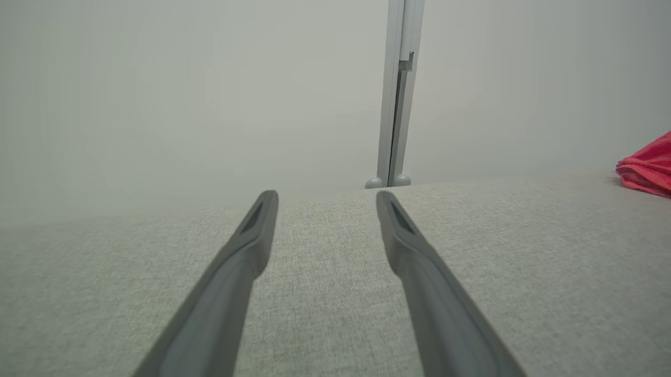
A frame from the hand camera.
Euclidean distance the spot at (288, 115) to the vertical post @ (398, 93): 0.23 metres.
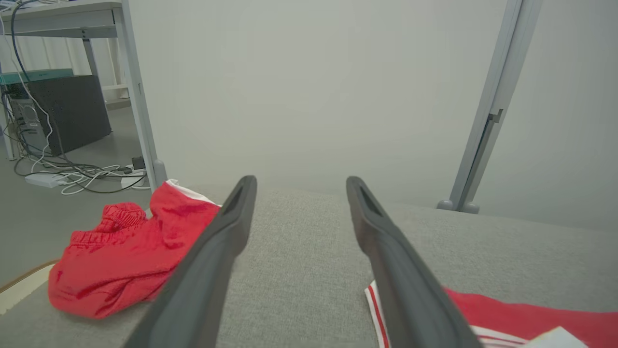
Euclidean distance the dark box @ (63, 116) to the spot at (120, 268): 1.80 metres.
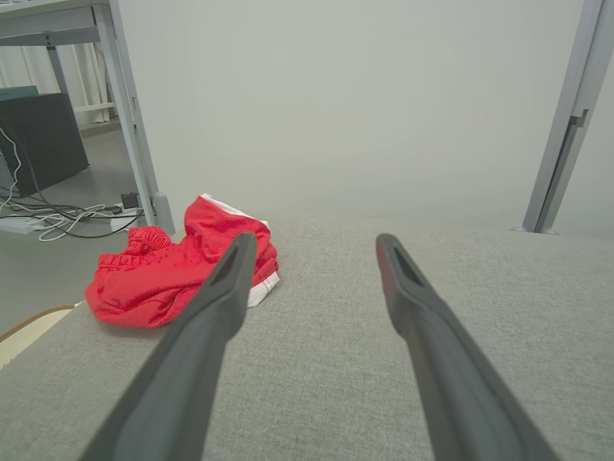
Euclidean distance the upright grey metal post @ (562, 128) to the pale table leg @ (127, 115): 1.09 metres.
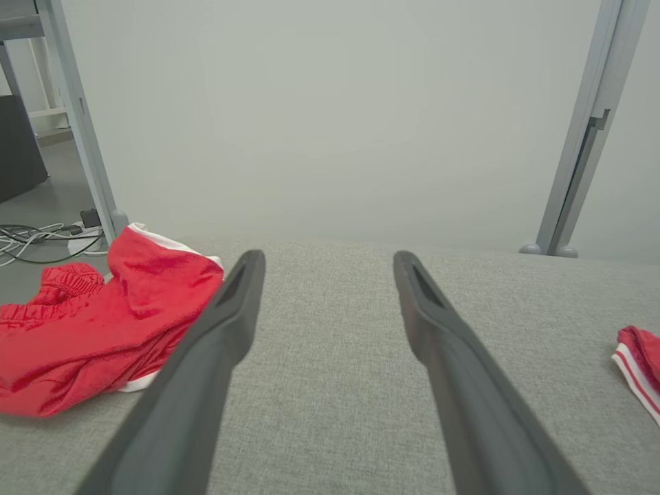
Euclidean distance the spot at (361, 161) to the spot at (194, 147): 0.37 metres.
